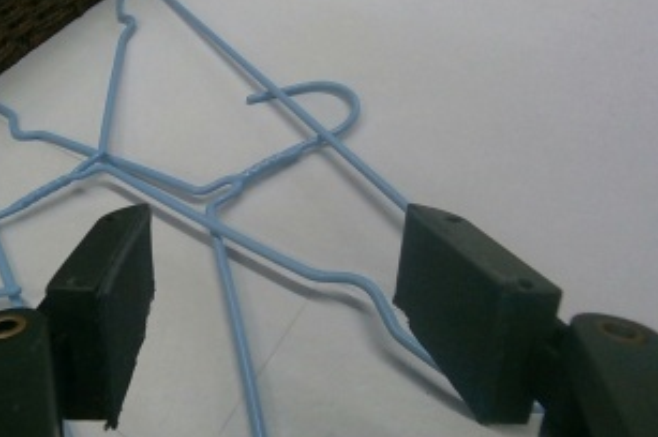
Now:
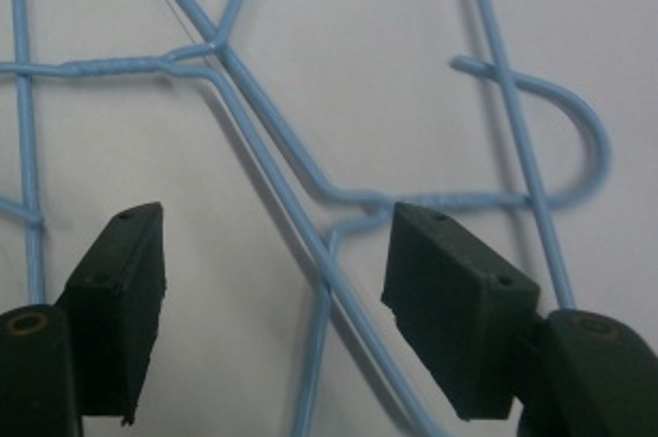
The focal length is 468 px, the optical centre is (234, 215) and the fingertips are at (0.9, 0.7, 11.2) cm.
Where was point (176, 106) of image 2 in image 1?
[90, 198]
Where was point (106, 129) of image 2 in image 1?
[49, 229]
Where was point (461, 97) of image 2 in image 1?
[262, 115]
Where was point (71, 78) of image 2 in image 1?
[19, 211]
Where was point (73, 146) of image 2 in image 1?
[31, 247]
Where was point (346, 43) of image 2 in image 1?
[181, 122]
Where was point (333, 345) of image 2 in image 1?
[243, 277]
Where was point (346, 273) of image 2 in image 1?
[228, 226]
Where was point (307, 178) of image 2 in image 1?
[185, 193]
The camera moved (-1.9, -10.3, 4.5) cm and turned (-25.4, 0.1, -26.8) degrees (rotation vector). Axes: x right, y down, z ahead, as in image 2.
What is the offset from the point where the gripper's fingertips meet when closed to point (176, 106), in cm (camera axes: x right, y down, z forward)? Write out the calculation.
Same point in image 1: (90, 198)
Lens distortion: small
Corrected for the turn = (90, 198) rotated by (25.4, -0.1, 26.8) degrees = (146, -99)
Shift in y = -99 - 106 = -205 px
Pixels from centre = -99 - 215 = -314 px
Depth = (focal length · move down - pixels from centre · move ahead) / shift = (468 · (-10.3) - (-314) · 4.5) / (-205) = (-4820.4 - (-1413)) / (-205) = -3407.4 / (-205) = 16.6 cm
Right of the camera = (x - centre x) · depth / focal length = (176 - 234) · 16.6 / 468 = -2.1 cm
Down from the camera = (y - centre y) · depth / focal length = (106 - 215) · 16.6 / 468 = -3.9 cm
Offset = (right, down, depth) - fingertips = (-2.1, -3.9, 16.6) - (0.9, 0.7, 11.2) = (-3.0, -4.6, 5.4) cm
Between the fingers? no
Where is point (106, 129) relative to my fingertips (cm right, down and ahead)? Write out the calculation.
Same point in image 1: (49, 229)
Lens distortion: small
Corrected for the turn = (49, 229) rotated by (25.4, -0.1, 26.8) degrees = (91, -85)
Shift in y = -85 - 129 = -214 px
Pixels from centre = -85 - 215 = -300 px
Depth = (focal length · move down - pixels from centre · move ahead) / shift = (468 · (-10.3) - (-300) · 4.5) / (-214) = (-4820.4 - (-1350)) / (-214) = -3470.4 / (-214) = 16.2 cm
Right of the camera = (x - centre x) · depth / focal length = (106 - 234) · 16.2 / 468 = -4.4 cm
Down from the camera = (y - centre y) · depth / focal length = (129 - 215) · 16.2 / 468 = -3.0 cm
Offset = (right, down, depth) - fingertips = (-4.4, -3.0, 16.2) - (0.9, 0.7, 11.2) = (-5.3, -3.7, 5.0) cm
Between the fingers? no
